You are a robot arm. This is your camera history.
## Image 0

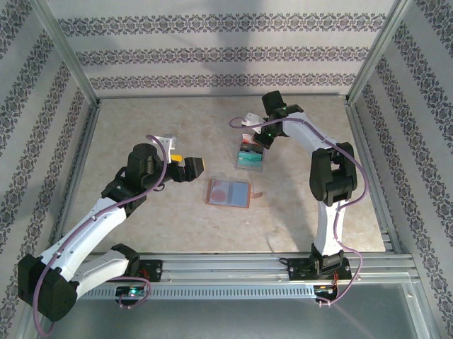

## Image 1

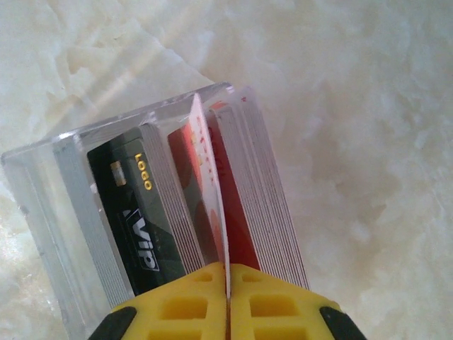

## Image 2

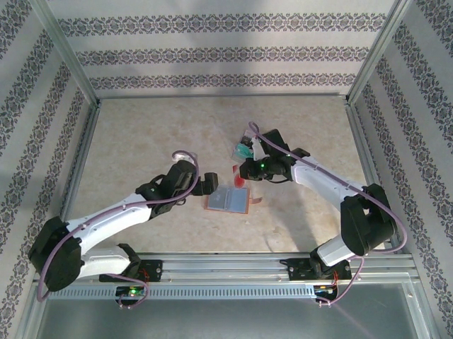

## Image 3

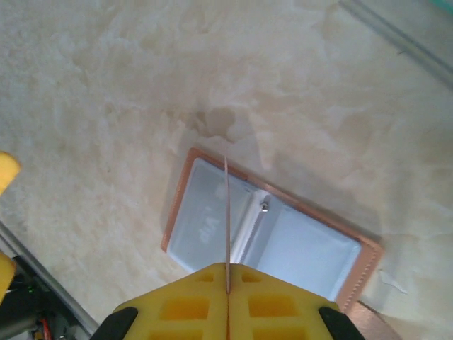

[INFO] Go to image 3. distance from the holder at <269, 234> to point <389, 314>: 8 cm.
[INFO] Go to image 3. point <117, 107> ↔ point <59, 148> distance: 14 cm.
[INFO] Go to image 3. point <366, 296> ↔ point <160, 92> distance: 23 cm.
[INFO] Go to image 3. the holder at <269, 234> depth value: 20 cm.
